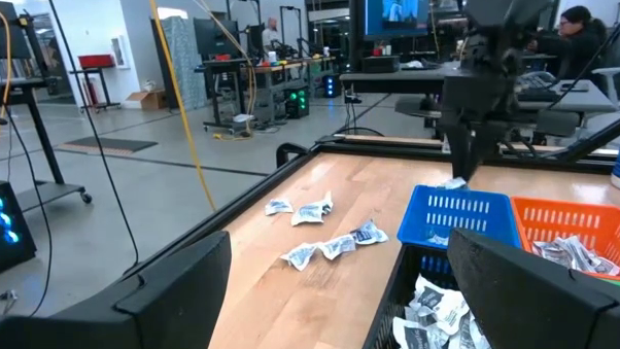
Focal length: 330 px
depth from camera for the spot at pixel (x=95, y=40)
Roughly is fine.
about 4.4 m
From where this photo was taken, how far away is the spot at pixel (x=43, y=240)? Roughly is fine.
about 1.9 m
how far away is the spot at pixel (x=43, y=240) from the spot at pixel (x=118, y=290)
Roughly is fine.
about 2.4 m
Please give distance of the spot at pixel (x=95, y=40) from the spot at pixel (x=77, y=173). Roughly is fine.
about 2.5 m
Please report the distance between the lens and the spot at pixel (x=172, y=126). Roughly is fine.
about 4.1 m
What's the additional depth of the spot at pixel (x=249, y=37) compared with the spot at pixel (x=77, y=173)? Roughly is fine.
about 0.9 m
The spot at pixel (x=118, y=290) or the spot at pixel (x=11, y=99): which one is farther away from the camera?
the spot at pixel (x=11, y=99)
